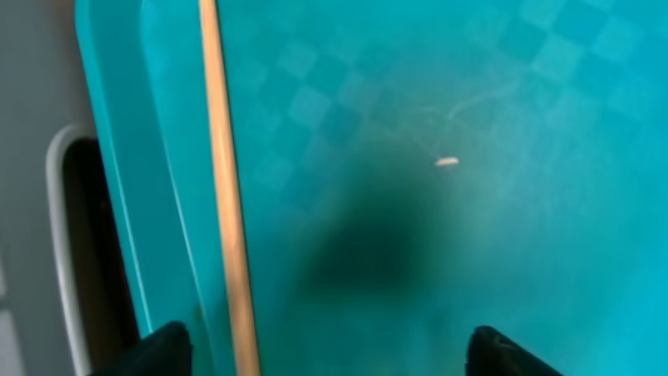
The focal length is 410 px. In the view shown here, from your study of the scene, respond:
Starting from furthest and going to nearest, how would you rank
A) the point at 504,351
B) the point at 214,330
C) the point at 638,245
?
the point at 214,330, the point at 638,245, the point at 504,351

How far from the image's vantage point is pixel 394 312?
0.448 feet

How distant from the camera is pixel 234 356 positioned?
0.145m

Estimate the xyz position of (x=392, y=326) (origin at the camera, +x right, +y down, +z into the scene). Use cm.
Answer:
(2.0, 4.7, 13.6)

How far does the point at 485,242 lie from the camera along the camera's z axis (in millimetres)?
133

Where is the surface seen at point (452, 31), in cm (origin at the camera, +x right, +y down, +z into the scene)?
(4.0, -5.3, 13.9)

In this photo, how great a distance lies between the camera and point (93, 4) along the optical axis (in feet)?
0.485

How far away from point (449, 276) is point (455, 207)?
0.023m

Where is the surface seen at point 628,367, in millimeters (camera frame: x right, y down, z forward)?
(91, 56, 124)

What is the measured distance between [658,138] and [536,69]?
0.043 m

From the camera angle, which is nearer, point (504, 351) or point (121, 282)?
point (504, 351)

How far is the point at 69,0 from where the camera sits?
15.8 cm

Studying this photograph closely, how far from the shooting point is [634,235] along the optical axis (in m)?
0.126

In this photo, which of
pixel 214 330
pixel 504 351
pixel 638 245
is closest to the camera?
pixel 504 351

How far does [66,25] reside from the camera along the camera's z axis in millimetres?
154

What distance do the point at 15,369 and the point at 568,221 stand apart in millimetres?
162

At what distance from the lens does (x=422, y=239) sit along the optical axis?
0.136 meters

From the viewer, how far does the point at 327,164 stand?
0.143 meters

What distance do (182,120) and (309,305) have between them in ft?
0.274

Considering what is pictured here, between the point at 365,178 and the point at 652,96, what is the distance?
93 millimetres

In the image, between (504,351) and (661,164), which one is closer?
(504,351)

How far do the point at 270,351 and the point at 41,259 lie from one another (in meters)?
0.078
